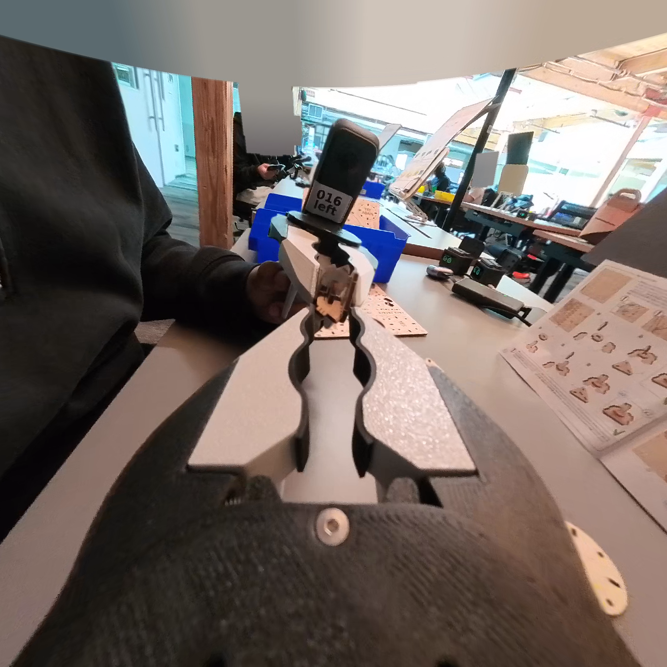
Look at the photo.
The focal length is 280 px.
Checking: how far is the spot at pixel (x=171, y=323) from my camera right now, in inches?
14.4 inches
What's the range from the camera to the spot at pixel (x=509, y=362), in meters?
0.396 meters
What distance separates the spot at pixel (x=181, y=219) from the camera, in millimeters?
3172 millimeters
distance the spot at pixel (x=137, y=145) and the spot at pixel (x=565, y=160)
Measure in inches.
266.5 inches
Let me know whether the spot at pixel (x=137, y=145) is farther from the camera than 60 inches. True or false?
True
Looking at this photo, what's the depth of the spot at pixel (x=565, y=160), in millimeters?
4898 millimeters
